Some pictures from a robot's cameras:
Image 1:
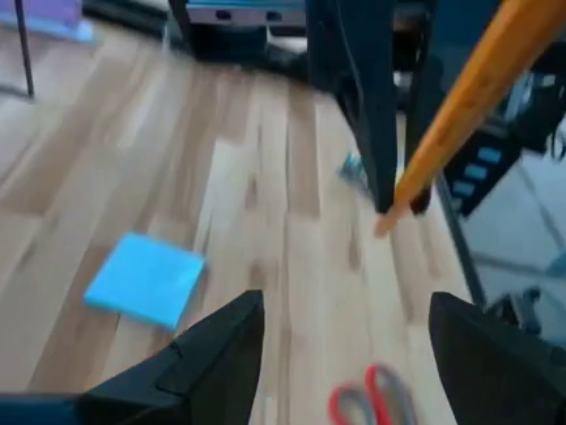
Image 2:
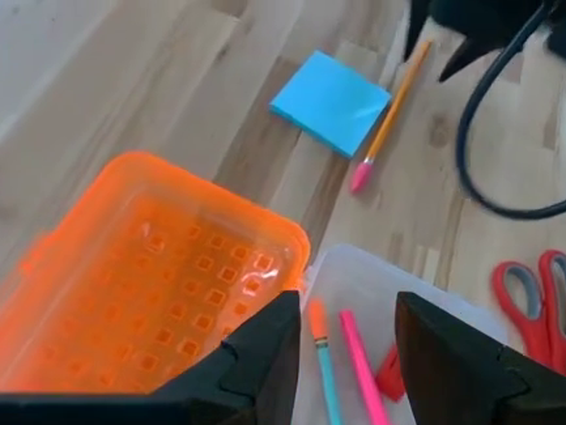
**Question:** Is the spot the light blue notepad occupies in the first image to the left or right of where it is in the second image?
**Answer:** Left.

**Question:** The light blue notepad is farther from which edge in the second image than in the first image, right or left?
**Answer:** Left.

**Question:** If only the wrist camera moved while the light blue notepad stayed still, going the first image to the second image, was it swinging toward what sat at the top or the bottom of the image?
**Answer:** The bottom.

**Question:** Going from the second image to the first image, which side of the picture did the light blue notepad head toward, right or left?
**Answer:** Left.

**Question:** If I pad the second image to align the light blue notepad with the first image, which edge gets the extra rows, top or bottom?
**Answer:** Top.

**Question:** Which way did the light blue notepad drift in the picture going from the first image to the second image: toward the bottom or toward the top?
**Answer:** Toward the top.

